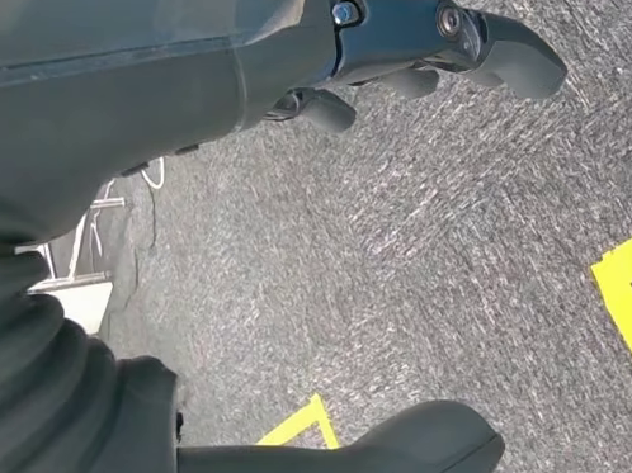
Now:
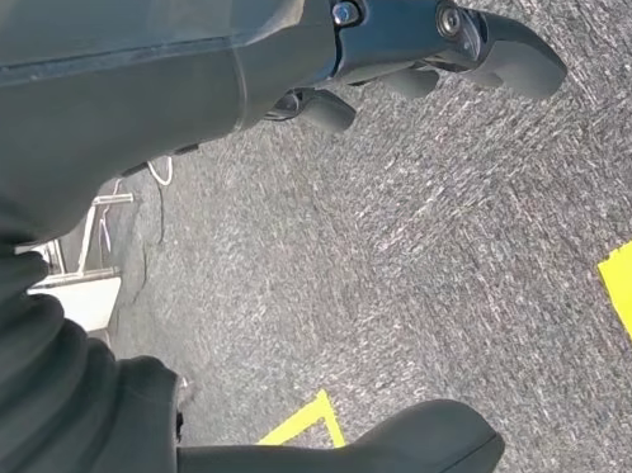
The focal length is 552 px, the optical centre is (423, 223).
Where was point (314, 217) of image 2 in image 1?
[307, 220]
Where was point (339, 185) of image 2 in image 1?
[332, 189]
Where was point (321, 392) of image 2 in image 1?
[315, 396]
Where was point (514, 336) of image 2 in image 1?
[508, 338]
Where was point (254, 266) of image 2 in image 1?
[247, 270]
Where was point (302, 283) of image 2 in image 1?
[296, 287]
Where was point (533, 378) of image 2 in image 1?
[527, 380]
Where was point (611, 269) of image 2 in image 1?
[604, 271]
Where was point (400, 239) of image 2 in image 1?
[394, 242]
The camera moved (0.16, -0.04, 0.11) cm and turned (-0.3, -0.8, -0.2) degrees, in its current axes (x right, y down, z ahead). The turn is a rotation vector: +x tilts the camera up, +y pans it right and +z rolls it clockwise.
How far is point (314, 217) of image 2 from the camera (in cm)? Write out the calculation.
Same point in image 1: (307, 220)
Lens distortion: small
Without the rotation = (307, 220) rotated by (0.3, 0.8, 0.2) degrees = (315, 217)
Shift in x = 315 - 314 = 1 px, too small to triangulate
Depth by eye ≈ 100.8 cm
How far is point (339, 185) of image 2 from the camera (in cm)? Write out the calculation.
Same point in image 1: (332, 189)
Lens distortion: small
Without the rotation = (332, 189) rotated by (0.3, 0.8, 0.2) degrees = (340, 186)
Shift in x = 340 - 339 = 1 px, too small to triangulate
Depth by eye ≈ 94.1 cm
